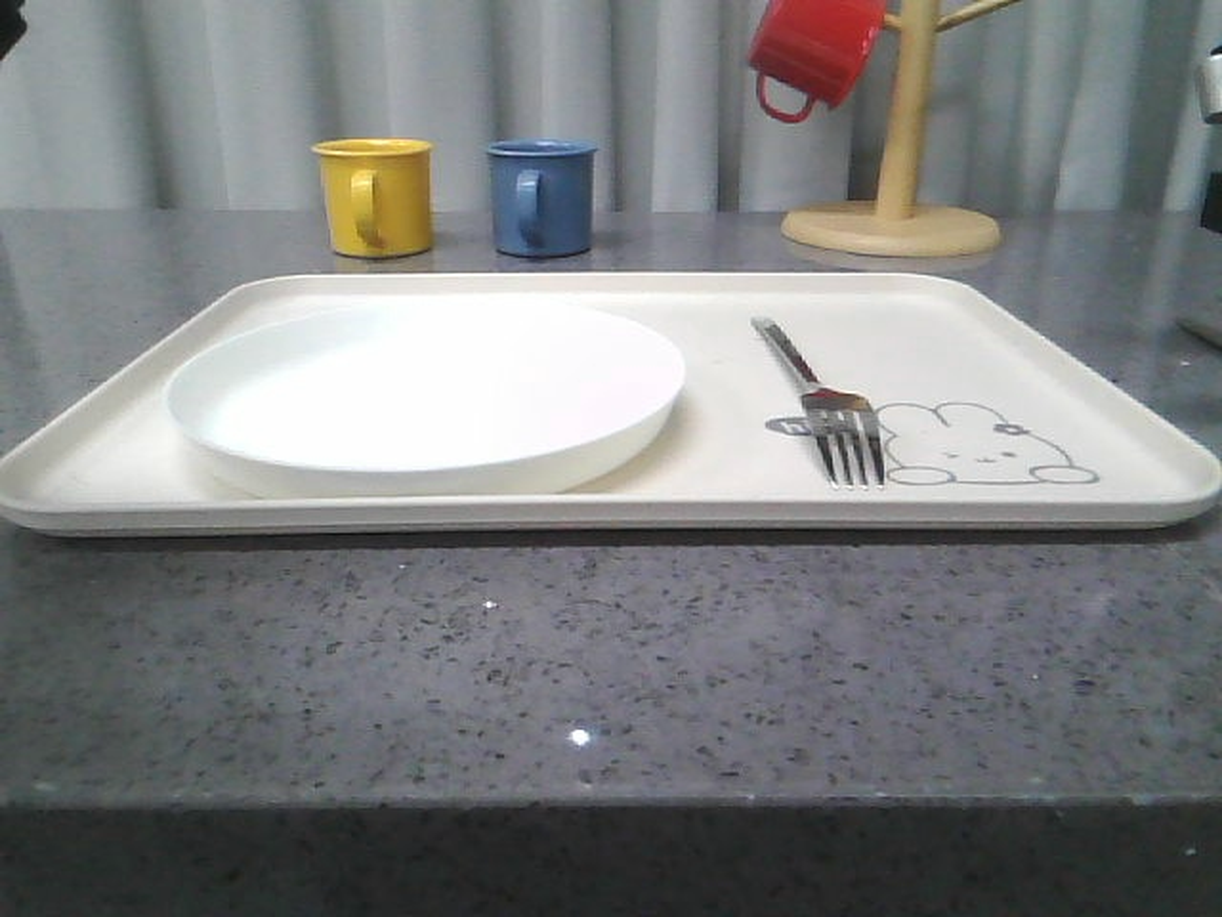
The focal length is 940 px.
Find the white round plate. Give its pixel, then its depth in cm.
(256, 405), 36.2 cm
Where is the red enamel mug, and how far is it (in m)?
(820, 48), 0.608 m
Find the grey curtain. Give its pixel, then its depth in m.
(107, 106), 0.747 m
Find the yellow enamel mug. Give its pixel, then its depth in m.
(377, 188), 0.589 m
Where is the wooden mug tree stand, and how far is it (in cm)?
(892, 224), 66.5 cm
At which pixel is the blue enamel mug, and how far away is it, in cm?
(541, 186), 59.2 cm
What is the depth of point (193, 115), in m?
0.812
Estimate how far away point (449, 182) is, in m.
0.766
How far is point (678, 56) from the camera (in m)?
0.726
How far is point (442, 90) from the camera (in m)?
0.739
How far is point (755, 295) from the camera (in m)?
0.505
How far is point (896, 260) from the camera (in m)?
0.617
